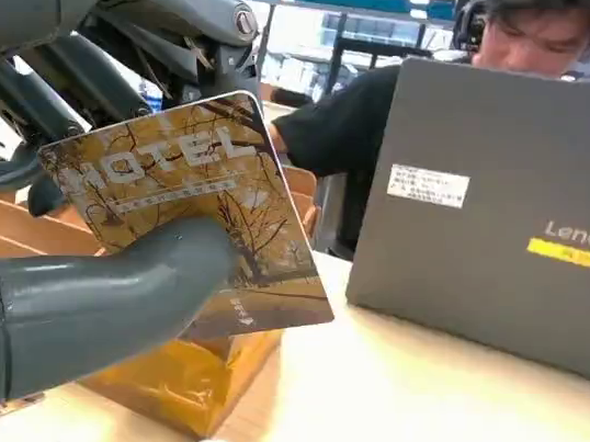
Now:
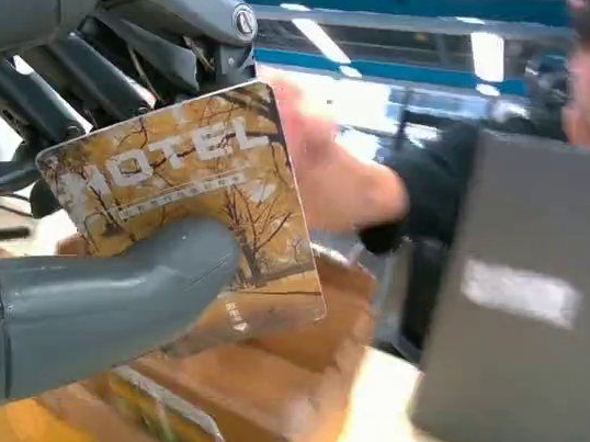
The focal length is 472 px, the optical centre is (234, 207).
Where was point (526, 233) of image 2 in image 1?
[435, 139]
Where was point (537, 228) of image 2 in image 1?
[443, 135]
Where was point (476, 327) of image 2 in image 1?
[397, 219]
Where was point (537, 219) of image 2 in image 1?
[443, 127]
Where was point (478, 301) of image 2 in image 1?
[398, 196]
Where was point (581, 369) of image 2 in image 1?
[474, 243]
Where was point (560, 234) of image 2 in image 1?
[460, 138]
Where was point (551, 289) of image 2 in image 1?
[452, 181]
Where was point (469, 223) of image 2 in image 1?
[391, 133]
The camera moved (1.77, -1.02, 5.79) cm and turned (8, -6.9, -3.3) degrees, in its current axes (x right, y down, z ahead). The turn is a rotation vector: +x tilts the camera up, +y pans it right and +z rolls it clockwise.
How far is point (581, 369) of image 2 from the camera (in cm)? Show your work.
Same point in image 1: (474, 243)
Lens distortion: too large to triangulate
Depth by eye ≈ 32.2 cm
